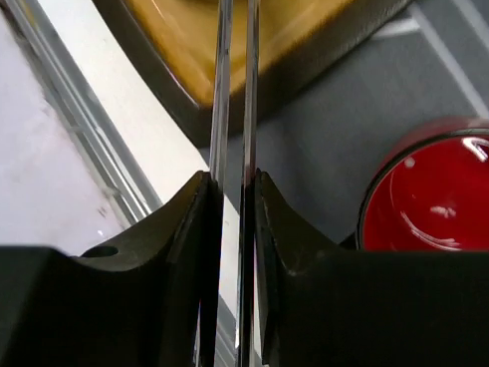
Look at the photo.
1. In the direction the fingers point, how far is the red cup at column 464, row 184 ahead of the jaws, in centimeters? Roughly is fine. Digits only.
4
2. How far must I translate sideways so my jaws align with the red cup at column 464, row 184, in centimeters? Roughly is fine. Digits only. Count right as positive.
13
